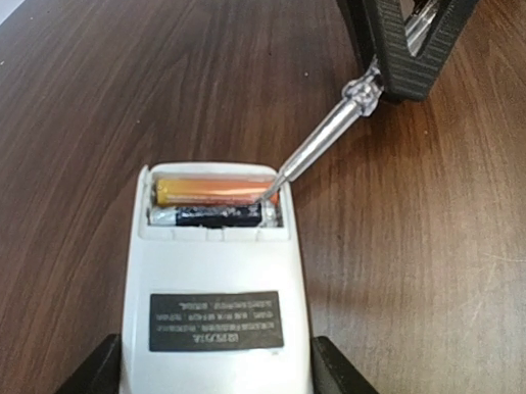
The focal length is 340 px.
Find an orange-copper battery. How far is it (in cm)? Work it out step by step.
Position in the image: (172, 191)
Opposite edges: (155, 192), (264, 192)
Size in the image = 264 − 155 = 109 px
Actual size ≈ 3.8 cm
Distance from the camera = focal length × actual size ÷ size in the image = 340 × 3.8 ÷ 109 = 11.9 cm
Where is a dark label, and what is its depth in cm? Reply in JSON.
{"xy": [188, 322], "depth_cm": 8.8}
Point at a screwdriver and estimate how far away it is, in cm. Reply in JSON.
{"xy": [361, 94], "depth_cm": 11.1}
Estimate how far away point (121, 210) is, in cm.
15.4
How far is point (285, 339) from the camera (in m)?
0.09
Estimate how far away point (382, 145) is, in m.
0.13
